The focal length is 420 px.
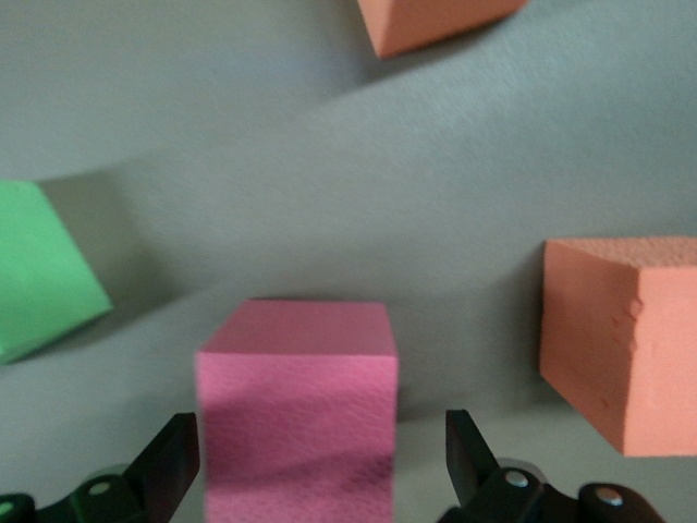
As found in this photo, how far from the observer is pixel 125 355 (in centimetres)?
18.5

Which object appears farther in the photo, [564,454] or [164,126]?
[564,454]

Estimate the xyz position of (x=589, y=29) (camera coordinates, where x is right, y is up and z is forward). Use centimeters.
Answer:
(9.3, 9.1, 16.3)

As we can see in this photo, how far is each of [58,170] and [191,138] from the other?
0.06m

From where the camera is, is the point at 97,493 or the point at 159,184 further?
the point at 159,184

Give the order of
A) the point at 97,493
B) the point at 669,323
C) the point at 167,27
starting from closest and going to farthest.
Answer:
the point at 97,493
the point at 669,323
the point at 167,27

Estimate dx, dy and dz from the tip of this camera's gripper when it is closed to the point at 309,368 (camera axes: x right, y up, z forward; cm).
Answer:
(-0.1, 3.0, -4.3)

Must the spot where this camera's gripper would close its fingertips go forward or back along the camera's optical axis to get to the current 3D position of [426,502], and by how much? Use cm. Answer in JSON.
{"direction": "forward", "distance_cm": 3.4}

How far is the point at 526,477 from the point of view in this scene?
10.3 centimetres

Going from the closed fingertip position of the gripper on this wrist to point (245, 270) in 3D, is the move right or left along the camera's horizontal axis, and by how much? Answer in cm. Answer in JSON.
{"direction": "left", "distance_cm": 3.4}

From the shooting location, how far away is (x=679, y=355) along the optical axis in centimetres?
12.5

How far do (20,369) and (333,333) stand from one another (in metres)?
0.15

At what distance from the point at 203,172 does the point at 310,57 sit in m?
0.06

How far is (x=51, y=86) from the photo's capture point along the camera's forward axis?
6.50 inches

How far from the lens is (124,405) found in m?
0.19

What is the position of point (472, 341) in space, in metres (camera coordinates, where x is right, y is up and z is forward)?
(0.053, -0.034, 0.185)

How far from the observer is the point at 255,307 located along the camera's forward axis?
16.8 cm

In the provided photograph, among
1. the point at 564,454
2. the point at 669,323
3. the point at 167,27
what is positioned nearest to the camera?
the point at 669,323

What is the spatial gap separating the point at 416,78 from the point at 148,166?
11.3 cm

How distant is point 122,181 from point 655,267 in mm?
193

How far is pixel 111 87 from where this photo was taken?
0.17m

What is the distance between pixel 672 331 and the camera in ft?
0.41

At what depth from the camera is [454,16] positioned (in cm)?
14.4

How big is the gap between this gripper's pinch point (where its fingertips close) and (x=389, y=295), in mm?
56

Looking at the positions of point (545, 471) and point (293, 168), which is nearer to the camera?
point (293, 168)

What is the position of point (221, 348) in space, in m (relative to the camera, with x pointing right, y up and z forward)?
(-0.038, -0.025, 0.123)

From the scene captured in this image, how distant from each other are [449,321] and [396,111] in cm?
9.1
